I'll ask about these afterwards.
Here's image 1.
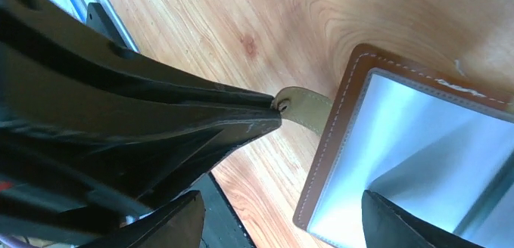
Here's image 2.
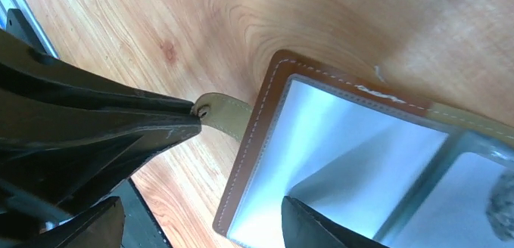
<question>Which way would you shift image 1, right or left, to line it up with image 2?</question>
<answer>Left</answer>
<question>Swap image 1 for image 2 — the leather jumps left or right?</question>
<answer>Left</answer>
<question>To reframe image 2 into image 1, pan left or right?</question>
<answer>Left</answer>
